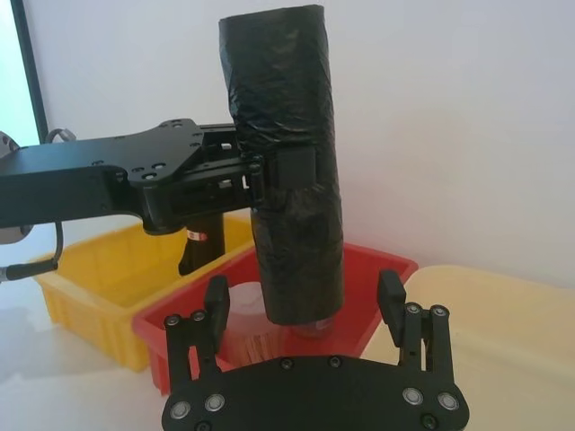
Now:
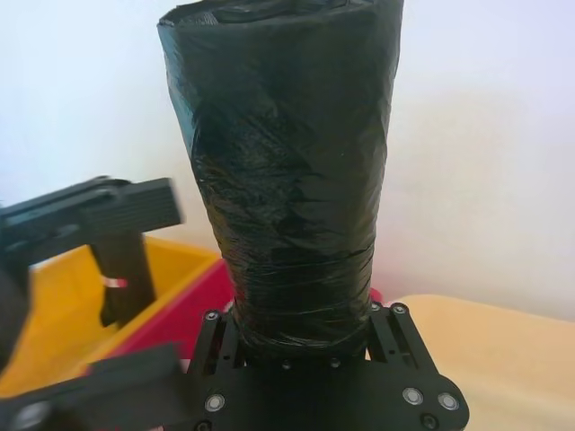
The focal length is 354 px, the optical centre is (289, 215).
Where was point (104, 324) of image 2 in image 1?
[180, 273]
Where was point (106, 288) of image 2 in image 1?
[188, 242]
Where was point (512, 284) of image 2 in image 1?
[531, 261]
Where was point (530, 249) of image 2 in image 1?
[547, 229]
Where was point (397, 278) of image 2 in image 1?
[430, 255]
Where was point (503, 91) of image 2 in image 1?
[527, 96]
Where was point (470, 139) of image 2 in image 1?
[498, 135]
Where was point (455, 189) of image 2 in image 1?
[485, 176]
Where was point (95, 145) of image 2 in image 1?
hidden
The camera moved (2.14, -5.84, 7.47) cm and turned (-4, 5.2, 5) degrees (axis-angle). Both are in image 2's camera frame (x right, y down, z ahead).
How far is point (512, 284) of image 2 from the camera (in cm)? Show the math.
Match in image 1: (531, 261)
Lens distortion: small
Corrected for the turn = (531, 261) rotated by (4, -5.2, -5) degrees = (487, 216)
Disparity in y = 216 - 284 = -68 px
Pixels from centre = 216 - 215 = 1 px
Depth = (focal length * move down - pixels from centre * move ahead) / disparity = (354 * (-5.84) - 1 * 7.47) / (-68) = (-2067.36 - 7.47) / (-68) = -2074.83 / (-68) = 30.5 cm
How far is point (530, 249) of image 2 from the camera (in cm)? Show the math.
Match in image 1: (547, 229)
Lens distortion: small
Corrected for the turn = (547, 229) rotated by (4, -5.2, -5) degrees = (500, 184)
Disparity in y = 184 - 249 = -65 px
Pixels from centre = 184 - 215 = -31 px
Depth = (focal length * move down - pixels from centre * move ahead) / disparity = (354 * (-5.84) - (-31) * 7.47) / (-65) = (-2067.36 - (-231.57)) / (-65) = -1835.79 / (-65) = 28.2 cm
